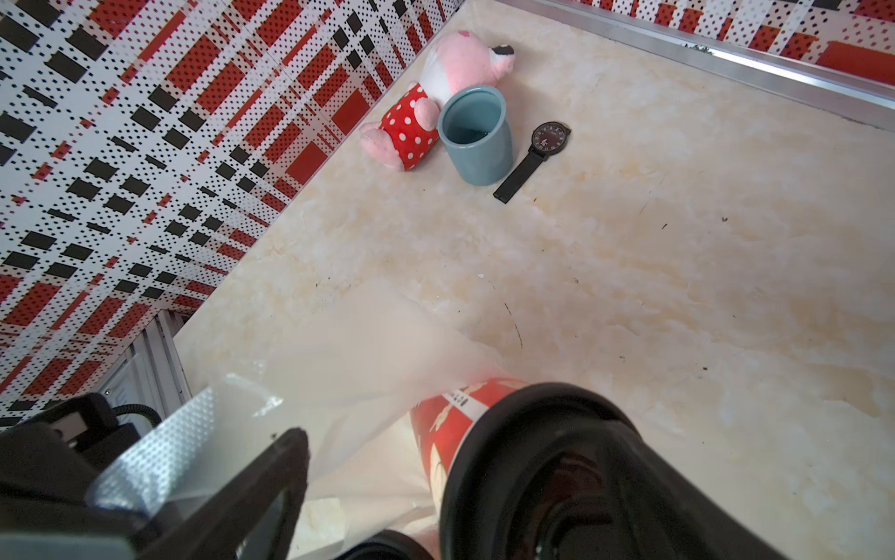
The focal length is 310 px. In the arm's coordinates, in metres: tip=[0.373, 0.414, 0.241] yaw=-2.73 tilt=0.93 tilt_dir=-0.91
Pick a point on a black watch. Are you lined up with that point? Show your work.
Black watch: pixel (551, 135)
Where the gripper would land if lowered straight down: (529, 437)
Offset right in the image ≈ 0.057 m
Offset up in the image ≈ 0.303 m
Image right, in the arm's axes = (cos(yaw), sin(yaw)) = (cos(-2.73), sin(-2.73)) = (-0.916, -0.400)
Image up, in the arm's axes = (-sin(yaw), cos(yaw)) = (0.400, -0.916)
Move = offset right × image right + offset up × image up = 0.057 × (-0.916, -0.400) + 0.303 × (0.400, -0.916) = (0.069, -0.300) m
New position = tip + move = (0.373, 0.414) + (0.069, -0.300) = (0.442, 0.114) m
Length of the move = √(0.069² + (-0.300)²) = 0.308 m
Lined up (within 0.02 m)? 0.308 ≥ 0.02, so no
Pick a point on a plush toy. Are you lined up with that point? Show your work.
Plush toy: pixel (461, 63)
Where the gripper would land if lowered straight down: (529, 437)
Offset right in the image ≈ -0.030 m
Offset up in the image ≈ 0.353 m
Image right, in the arm's axes = (cos(yaw), sin(yaw)) = (cos(-2.73), sin(-2.73)) = (-0.916, -0.400)
Image up, in the arm's axes = (-sin(yaw), cos(yaw)) = (0.400, -0.916)
Move = offset right × image right + offset up × image up = -0.030 × (-0.916, -0.400) + 0.353 × (0.400, -0.916) = (0.169, -0.311) m
New position = tip + move = (0.373, 0.414) + (0.169, -0.311) = (0.542, 0.103) m
Length of the move = √(0.169² + (-0.311)²) = 0.354 m
Lined up (within 0.02 m)? 0.354 ≥ 0.02, so no
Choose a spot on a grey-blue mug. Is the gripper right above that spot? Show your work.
Grey-blue mug: pixel (473, 129)
Where the gripper would land if lowered straight down: (529, 437)
Offset right in the image ≈ -0.030 m
Offset up in the image ≈ 0.310 m
Image right, in the arm's axes = (cos(yaw), sin(yaw)) = (cos(-2.73), sin(-2.73)) = (-0.916, -0.400)
Image up, in the arm's axes = (-sin(yaw), cos(yaw)) = (0.400, -0.916)
Move = offset right × image right + offset up × image up = -0.030 × (-0.916, -0.400) + 0.310 × (0.400, -0.916) = (0.151, -0.272) m
New position = tip + move = (0.373, 0.414) + (0.151, -0.272) = (0.524, 0.142) m
Length of the move = √(0.151² + (-0.272)²) = 0.311 m
Lined up (within 0.02 m)? 0.311 ≥ 0.02, so no
